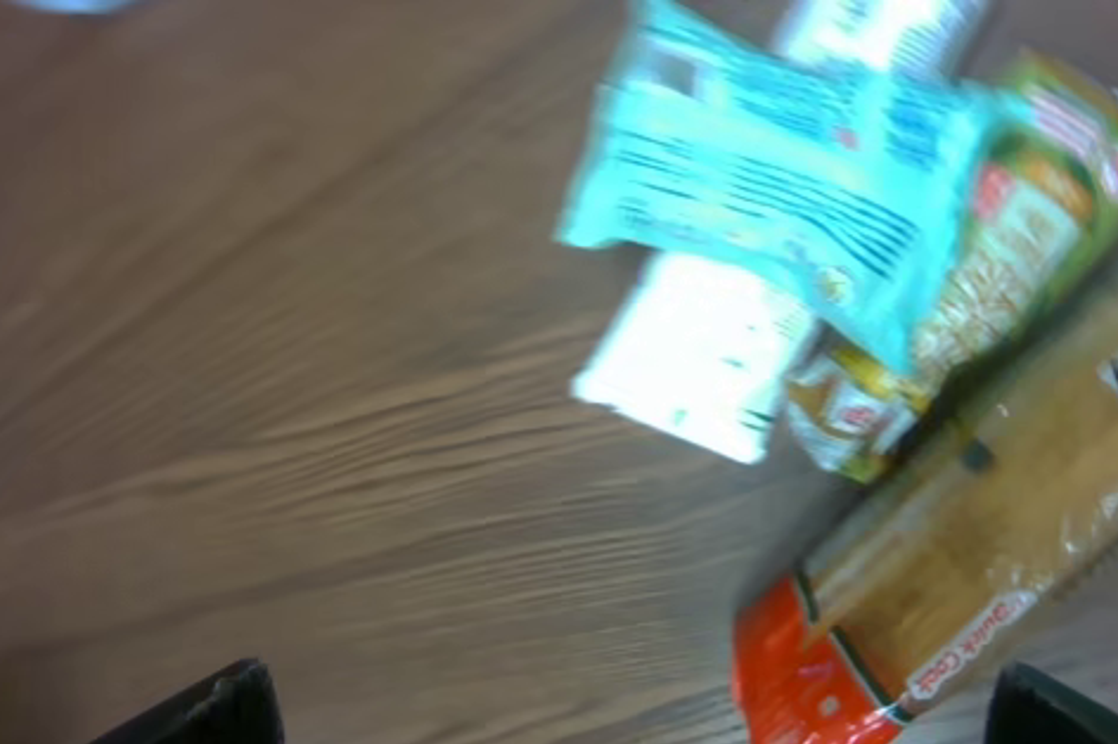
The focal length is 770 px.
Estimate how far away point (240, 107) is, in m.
0.350
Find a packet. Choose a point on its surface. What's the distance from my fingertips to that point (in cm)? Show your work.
Where the fingertips would meet: pixel (628, 705), depth ≈ 9.5 cm
Packet: pixel (1076, 174), depth ≈ 21.9 cm
Ahead = object depth - fingertip depth = 21.9 - 9.5 = 12.4 cm
Right of the fingertips ≈ 12.8 cm
Down from the fingertips ≈ -10.6 cm
Distance = sqrt(ahead^2 + right^2 + down^2) = sqrt(12.4^2 + 12.8^2 + (-10.6)^2) = 20.7 cm
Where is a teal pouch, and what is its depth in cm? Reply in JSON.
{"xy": [782, 169], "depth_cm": 23.1}
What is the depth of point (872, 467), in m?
0.261
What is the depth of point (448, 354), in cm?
34.1
